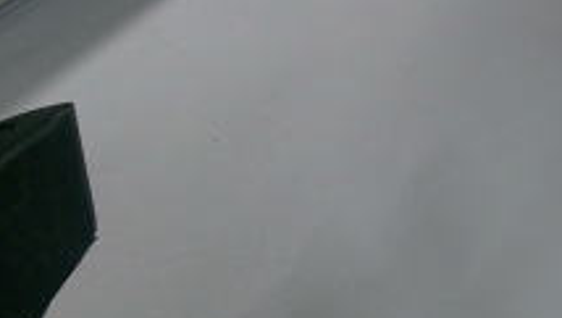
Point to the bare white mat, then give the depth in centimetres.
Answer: x=397, y=90, 18.6 cm
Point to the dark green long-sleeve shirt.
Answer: Not in frame.
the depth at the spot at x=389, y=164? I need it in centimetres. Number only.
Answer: 17.1
